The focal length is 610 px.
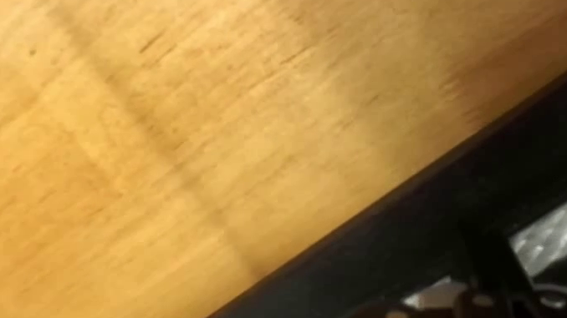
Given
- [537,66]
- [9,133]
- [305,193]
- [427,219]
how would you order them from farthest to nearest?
[9,133] → [305,193] → [537,66] → [427,219]

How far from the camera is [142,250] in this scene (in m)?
0.258

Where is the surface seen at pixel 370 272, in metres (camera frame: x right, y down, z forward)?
(0.025, 0.033, 0.172)

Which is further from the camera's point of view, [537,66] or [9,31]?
[9,31]

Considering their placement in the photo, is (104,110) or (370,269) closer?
(370,269)

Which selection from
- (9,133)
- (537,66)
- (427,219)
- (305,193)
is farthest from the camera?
(9,133)

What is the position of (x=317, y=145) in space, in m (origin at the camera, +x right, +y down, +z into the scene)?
(0.013, -0.005, 0.227)

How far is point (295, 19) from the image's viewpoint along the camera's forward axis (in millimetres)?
219

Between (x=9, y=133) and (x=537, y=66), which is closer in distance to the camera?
(x=537, y=66)

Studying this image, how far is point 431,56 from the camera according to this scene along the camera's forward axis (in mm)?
208

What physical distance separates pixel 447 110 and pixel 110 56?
0.125 meters

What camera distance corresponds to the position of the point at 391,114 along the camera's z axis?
0.217 metres

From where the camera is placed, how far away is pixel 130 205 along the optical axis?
0.255 m

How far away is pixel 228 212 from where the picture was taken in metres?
0.243

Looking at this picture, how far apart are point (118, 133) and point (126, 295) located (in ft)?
0.228

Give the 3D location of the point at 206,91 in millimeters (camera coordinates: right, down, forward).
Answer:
(-27, -24, 235)

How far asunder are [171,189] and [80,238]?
0.048 meters

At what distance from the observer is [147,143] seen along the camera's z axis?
24.7cm

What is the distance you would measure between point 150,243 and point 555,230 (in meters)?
0.162

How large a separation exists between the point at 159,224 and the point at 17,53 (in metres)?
0.082

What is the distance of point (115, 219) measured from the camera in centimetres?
25.8

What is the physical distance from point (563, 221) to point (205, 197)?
5.44 inches

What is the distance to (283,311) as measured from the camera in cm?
18.2
